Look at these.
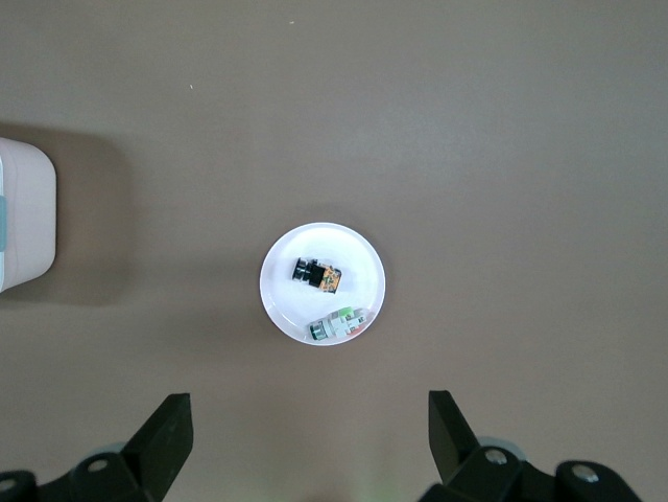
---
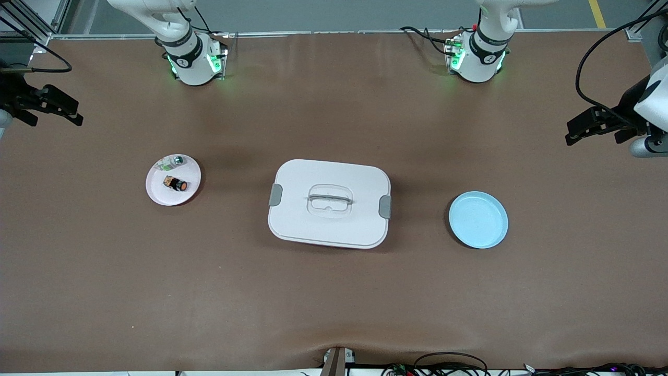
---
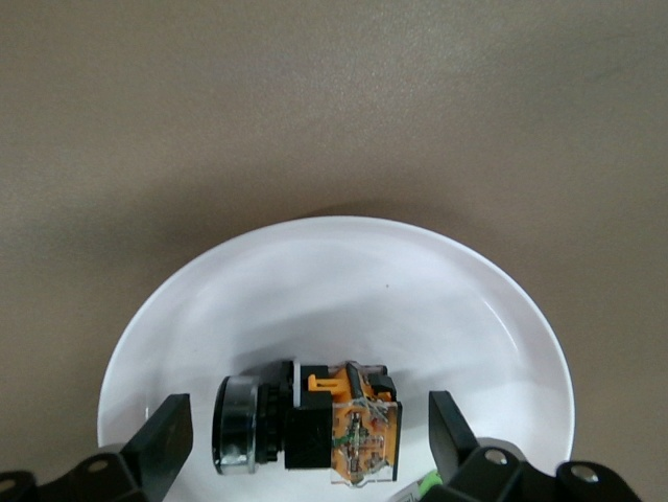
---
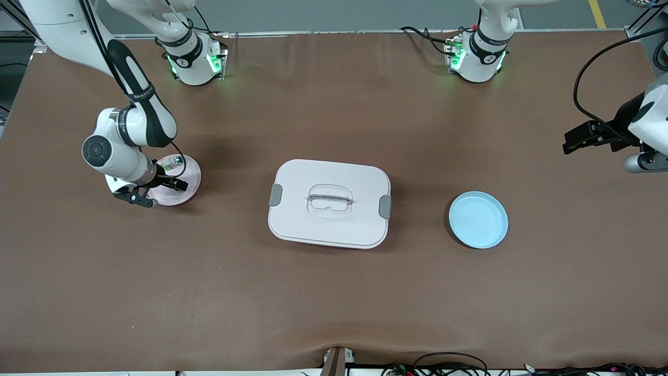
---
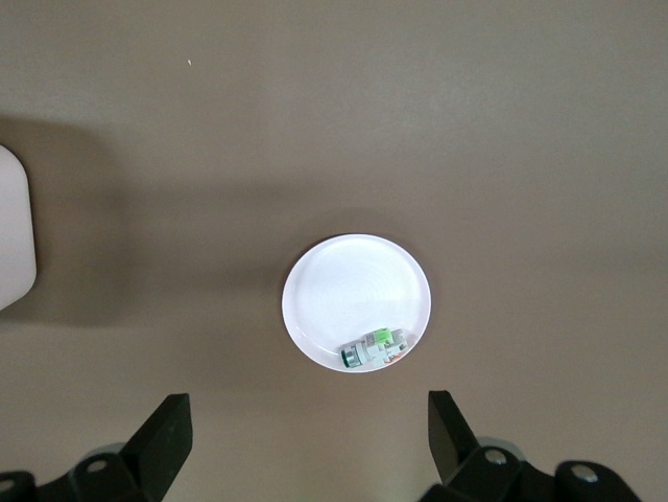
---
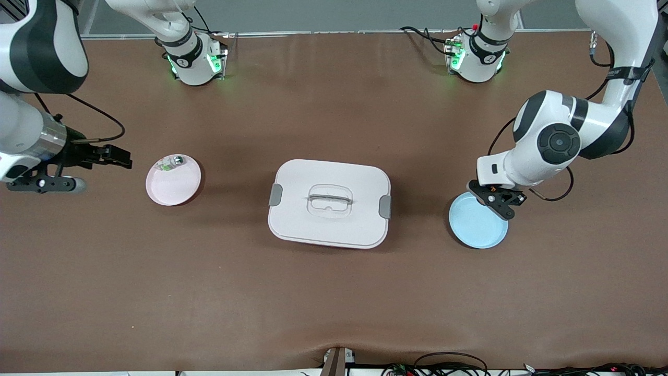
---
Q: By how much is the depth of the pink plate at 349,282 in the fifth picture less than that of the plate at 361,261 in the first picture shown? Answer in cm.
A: 9.5
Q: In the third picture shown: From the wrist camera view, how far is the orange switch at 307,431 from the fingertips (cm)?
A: 2.2
